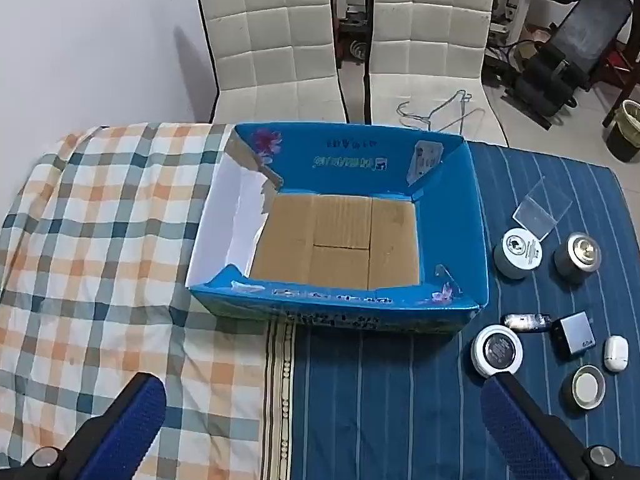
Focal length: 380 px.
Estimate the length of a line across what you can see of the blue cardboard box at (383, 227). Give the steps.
True size ≈ 34.3 cm
Edges: (202, 214), (484, 235)
Size in pixels = √((484 - 202)² + (235 - 214)²) = 283 px
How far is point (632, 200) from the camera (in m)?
1.399
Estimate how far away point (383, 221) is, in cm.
55.3
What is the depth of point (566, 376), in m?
0.447
